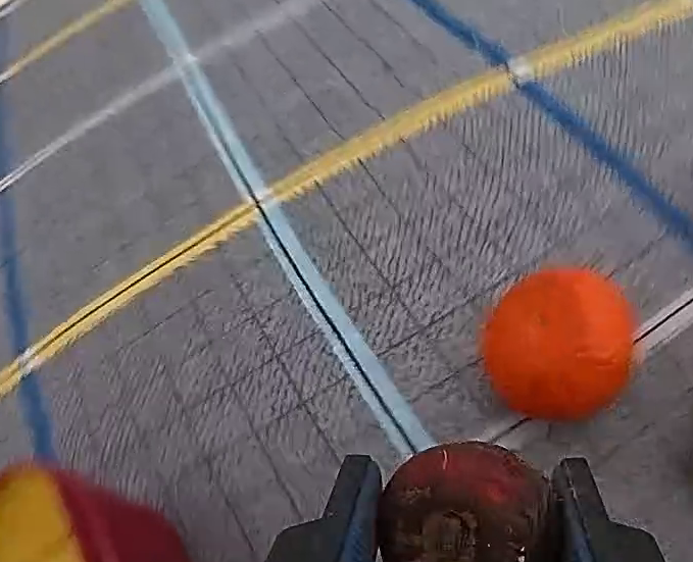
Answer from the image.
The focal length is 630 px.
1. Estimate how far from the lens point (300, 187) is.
21.1 centimetres.
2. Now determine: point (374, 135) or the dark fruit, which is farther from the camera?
Point (374, 135).
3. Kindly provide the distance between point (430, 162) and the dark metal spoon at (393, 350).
Dark metal spoon not found.
